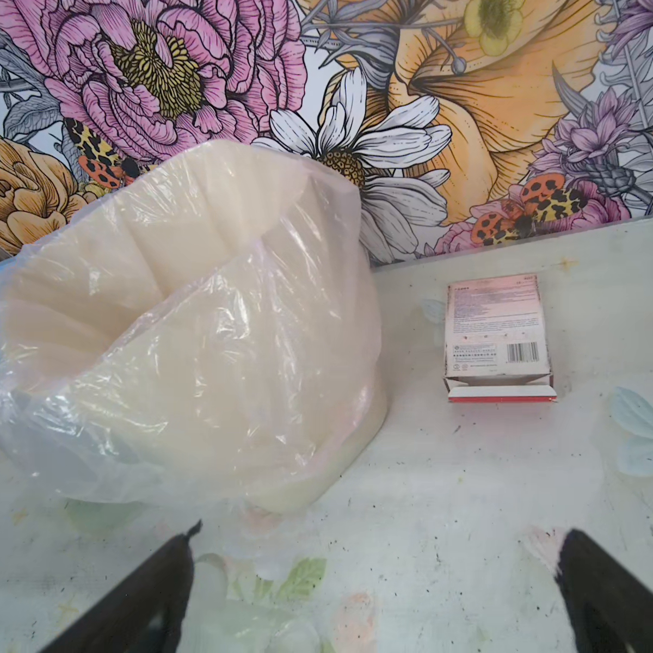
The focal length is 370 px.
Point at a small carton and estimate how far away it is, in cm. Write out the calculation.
Position in the image: (497, 355)
Edge pixels: (445, 348), (545, 336)
Size in the image = sqrt((545 - 445)**2 + (348 - 336)**2) = 101 px
Real size ~ 10.0 cm
Distance = focal length * real size / size in the image = 370 * 10.0 / 101 = 36.6 cm
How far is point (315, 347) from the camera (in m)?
0.213
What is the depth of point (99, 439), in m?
0.175
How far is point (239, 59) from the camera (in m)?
0.417
